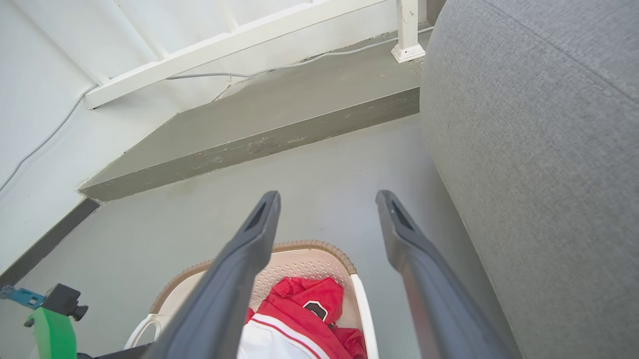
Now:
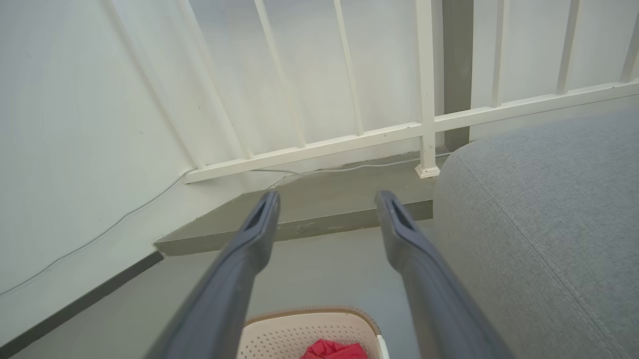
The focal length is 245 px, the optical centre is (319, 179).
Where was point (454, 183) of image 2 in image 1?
[465, 35]
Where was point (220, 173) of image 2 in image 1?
[131, 87]
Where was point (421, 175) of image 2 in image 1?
[400, 59]
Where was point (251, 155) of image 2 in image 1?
[166, 54]
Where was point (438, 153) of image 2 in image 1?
[421, 29]
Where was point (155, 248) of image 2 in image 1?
[83, 195]
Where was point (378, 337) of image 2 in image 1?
[353, 276]
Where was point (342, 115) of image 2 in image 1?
out of view
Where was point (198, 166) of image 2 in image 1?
[98, 82]
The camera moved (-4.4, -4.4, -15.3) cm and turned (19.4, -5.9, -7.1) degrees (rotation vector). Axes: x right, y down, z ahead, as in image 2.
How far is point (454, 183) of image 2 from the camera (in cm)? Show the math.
Match in image 1: (465, 35)
Lens distortion: small
With the camera's turn undone = (465, 35) rotated by (-19.4, 5.9, 7.1) degrees = (493, 144)
Shift in x = 493 - 454 = 39 px
Pixels from centre = 493 - 319 = 174 px
Depth = (focal length × move right - pixels from centre × move ahead) / shift = (245 × (-4.4) - 174 × (-15.3)) / 39 = (-1078 - (-2662.2)) / 39 = 1584.2 / 39 = 40.6 cm
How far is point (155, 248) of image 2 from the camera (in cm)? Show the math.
Match in image 1: (83, 195)
Lens distortion: too large to triangulate
Depth ≈ 87.6 cm
